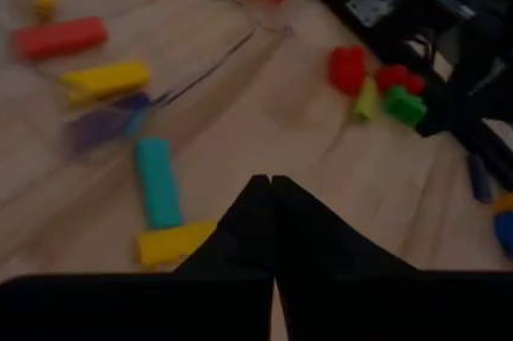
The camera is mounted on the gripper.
[request] Suppose the frame were flipped horizontally; would the red block seen at (56, 40) then be rightward of the green block seen at (402, 105)?
[reply] yes
[request] Would pushing the green block seen at (402, 105) away from the yellow block seen at (98, 83) send it rightward in this image?
[reply] yes
[request] If a horizontal line swept down the image from its top edge, which would it touch first, the red block seen at (56, 40) or the green block seen at (402, 105)?
[reply] the red block
[request] Hit the yellow block seen at (98, 83) sideways toward the farthest side edge of the frame. Which way is that, left or right?
[reply] right
[request] Using top-left origin pixel coordinates, which of the red block seen at (56, 40) or the green block seen at (402, 105) has the minimum vertical coordinate?
[reply] the red block
